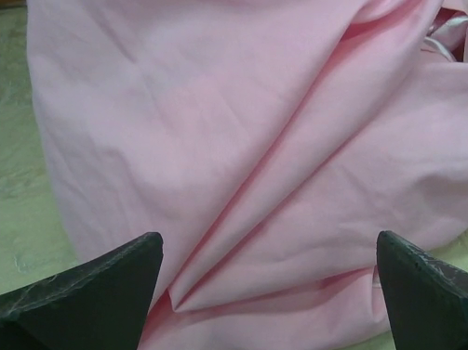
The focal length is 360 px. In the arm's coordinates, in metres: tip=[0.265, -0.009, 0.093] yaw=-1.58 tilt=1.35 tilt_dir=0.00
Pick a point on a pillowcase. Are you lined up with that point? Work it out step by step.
Pillowcase: at (293, 139)
Spot straight below the gripper: (275, 267)
Offset right in the image ≈ 0.012 m
Offset up in the image ≈ 0.050 m
Image right, in the arm's axes = (cos(yaw), sin(yaw)) = (cos(-1.58), sin(-1.58)) = (-0.009, -1.000)
Image up, in the arm's axes = (-sin(yaw), cos(yaw)) = (1.000, -0.009)
Move = offset right · image right + offset up · image up = 0.012 · (-0.009, -1.000) + 0.050 · (1.000, -0.009) = (0.050, -0.012) m
Goal = tip + move = (0.265, -0.009) + (0.050, -0.012) = (0.315, -0.021) m
Distance to move = √(0.050² + (-0.012)²) = 0.051 m
Lined up (within 0.02 m)? 0.051 ≥ 0.02, so no
